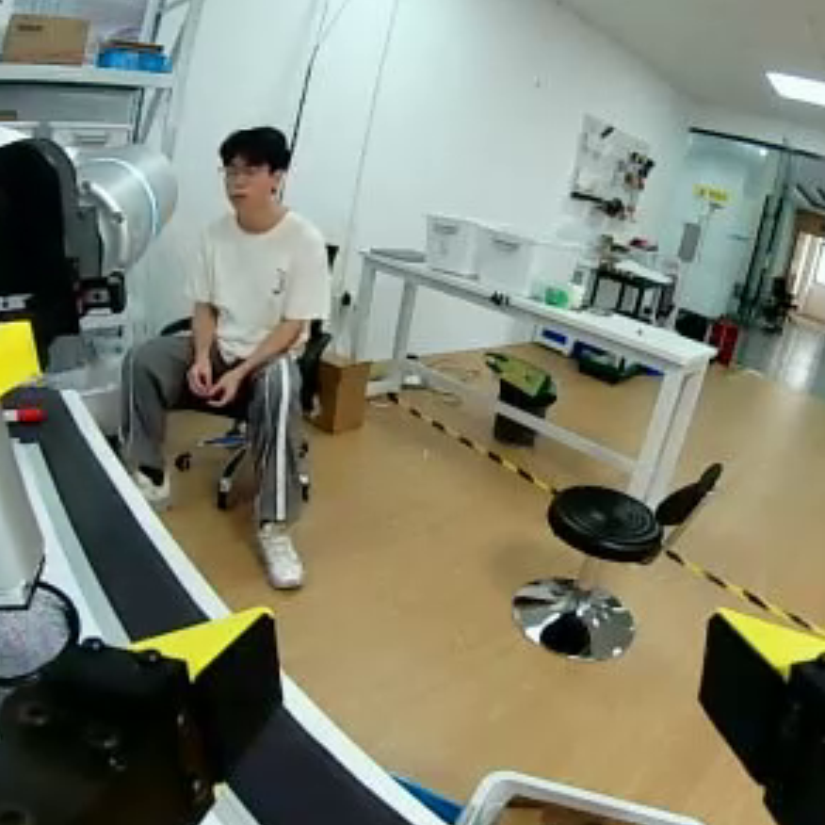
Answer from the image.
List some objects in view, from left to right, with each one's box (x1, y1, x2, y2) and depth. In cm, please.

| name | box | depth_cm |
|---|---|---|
| brown cardboard box | [3, 14, 90, 65] | 125.4 |
| white storage bin | [48, 121, 130, 153] | 143.6 |
| brown cardboard box | [314, 356, 373, 432] | 256.0 |
| white table | [350, 251, 715, 503] | 187.0 |
| white storage bin | [427, 215, 480, 277] | 241.5 |
| black office chair | [511, 463, 723, 661] | 164.9 |

